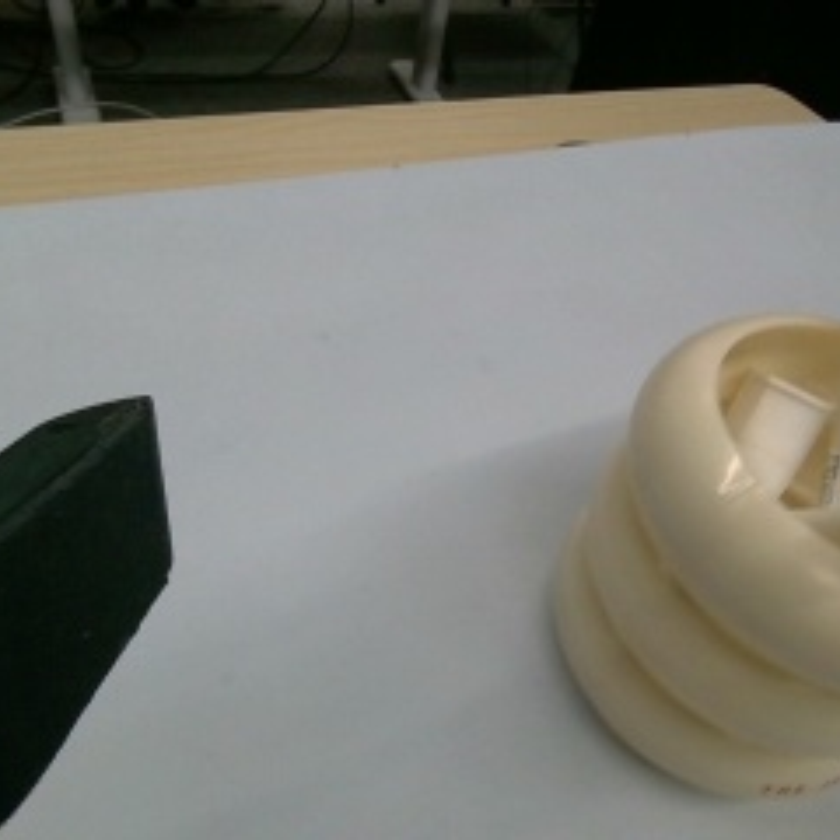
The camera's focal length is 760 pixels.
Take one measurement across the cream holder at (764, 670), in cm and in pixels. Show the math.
Physical size ~ 11.6 cm
Edge pixels: (664, 362), (818, 787)
Size in pixels = sqrt((818 - 664)**2 + (787 - 362)**2) = 452 px
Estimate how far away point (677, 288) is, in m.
0.37
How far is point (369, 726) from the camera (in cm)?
20.4
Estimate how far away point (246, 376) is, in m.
0.28
